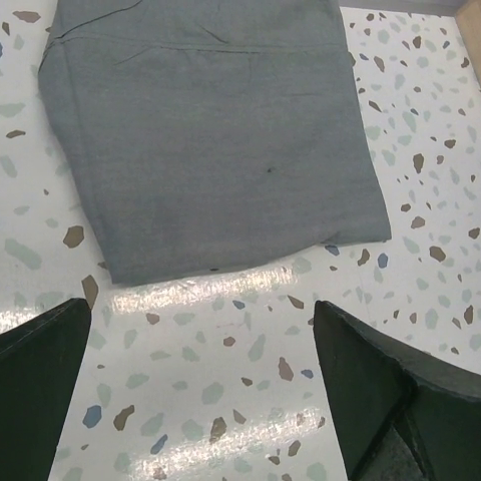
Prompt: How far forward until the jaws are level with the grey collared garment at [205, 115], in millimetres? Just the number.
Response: 230

